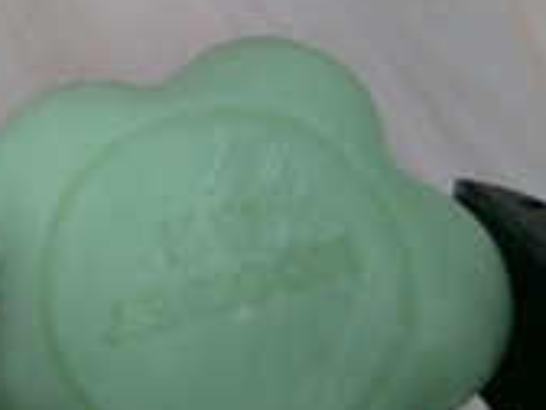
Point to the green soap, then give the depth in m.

(235, 294), 0.068 m

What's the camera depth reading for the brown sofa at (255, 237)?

I don't see a brown sofa.

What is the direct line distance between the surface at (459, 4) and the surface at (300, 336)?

It comes to 0.125 m.

